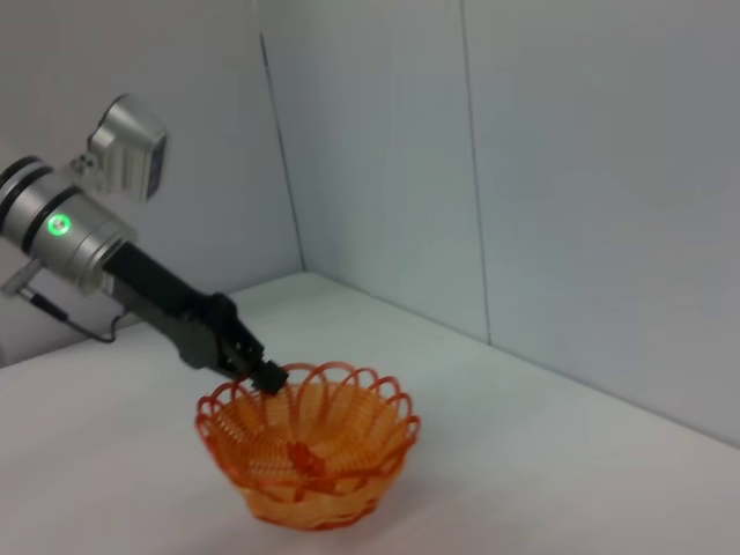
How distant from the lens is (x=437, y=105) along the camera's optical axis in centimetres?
69.7

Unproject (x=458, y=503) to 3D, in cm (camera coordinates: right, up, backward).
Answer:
(6.0, -16.6, -52.1)

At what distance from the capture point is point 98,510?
0.587 metres

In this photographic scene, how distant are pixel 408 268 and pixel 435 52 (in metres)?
0.259

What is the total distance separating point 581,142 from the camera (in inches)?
21.79

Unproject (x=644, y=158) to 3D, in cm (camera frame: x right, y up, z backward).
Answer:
(19.2, 8.7, -50.9)

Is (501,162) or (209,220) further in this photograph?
(209,220)

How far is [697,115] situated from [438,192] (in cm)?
30.9

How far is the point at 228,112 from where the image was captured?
0.978 m

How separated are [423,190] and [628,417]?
317mm

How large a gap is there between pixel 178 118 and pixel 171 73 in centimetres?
5.8

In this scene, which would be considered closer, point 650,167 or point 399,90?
point 650,167

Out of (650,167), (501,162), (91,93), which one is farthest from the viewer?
(91,93)

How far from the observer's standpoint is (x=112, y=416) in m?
0.734

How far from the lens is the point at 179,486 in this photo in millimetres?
598

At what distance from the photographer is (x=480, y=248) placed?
702 millimetres

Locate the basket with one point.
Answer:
[309,445]

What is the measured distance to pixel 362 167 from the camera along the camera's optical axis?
0.855 m
